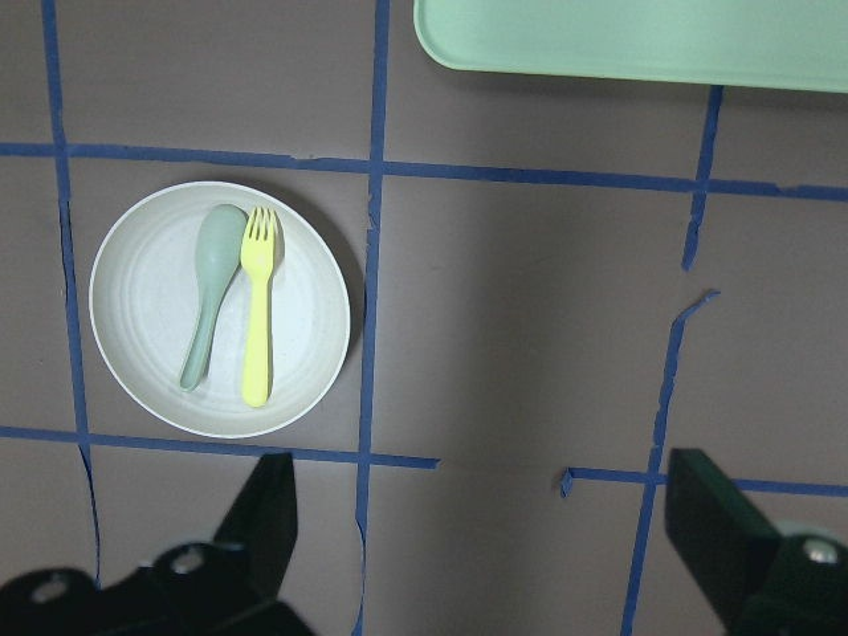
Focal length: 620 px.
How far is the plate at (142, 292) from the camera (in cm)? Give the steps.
True span ≈ 20.0 cm
Edges: (89, 310), (349, 310)
Span in pixels = 349 - 89 = 260 px
Depth = focal length · true span / span in pixels = 620 · 20.0 / 260 = 47.7 cm
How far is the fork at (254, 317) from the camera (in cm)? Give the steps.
True span ≈ 15.6 cm
Edges: (251, 406), (259, 207)
Span in pixels = √((259 - 251)² + (406 - 207)²) = 199 px
Depth = focal length · true span / span in pixels = 620 · 15.6 / 199 = 48.6 cm
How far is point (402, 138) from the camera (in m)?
0.450
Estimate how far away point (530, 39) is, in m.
0.428
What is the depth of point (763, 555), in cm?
10.6
